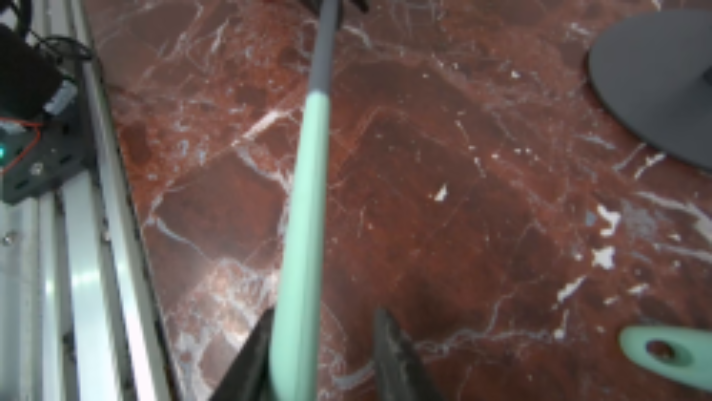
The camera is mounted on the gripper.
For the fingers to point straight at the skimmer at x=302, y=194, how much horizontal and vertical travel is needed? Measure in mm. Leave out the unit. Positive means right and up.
-7, 45
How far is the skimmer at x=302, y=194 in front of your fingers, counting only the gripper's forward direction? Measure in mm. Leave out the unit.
5
